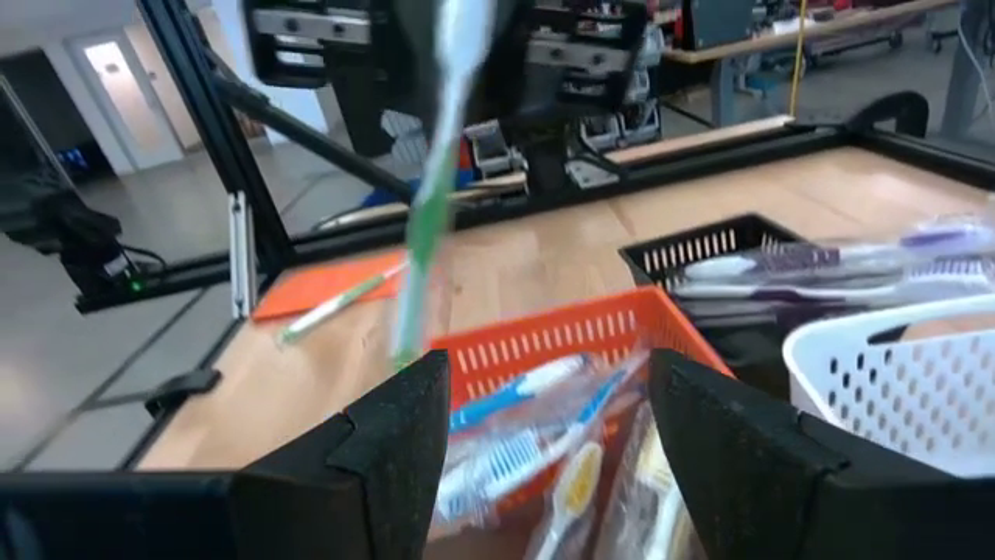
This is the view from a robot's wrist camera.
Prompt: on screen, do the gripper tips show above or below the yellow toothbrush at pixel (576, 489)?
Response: above

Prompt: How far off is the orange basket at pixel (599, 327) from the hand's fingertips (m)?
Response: 0.219m

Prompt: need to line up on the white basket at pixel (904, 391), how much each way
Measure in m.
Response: right: 0.167m, down: 0.066m

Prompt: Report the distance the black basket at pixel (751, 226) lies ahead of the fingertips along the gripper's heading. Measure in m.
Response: 0.275m

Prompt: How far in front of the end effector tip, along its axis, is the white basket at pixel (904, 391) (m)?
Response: 0.093m

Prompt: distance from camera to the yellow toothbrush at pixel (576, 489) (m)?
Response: 0.190m

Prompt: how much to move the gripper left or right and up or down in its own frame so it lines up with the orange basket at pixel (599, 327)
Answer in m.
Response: right: 0.053m, down: 0.084m

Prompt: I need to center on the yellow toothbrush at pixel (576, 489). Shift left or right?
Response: right

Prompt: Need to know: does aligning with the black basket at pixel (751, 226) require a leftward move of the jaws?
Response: nope

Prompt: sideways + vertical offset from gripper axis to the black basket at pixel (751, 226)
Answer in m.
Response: right: 0.180m, down: 0.037m

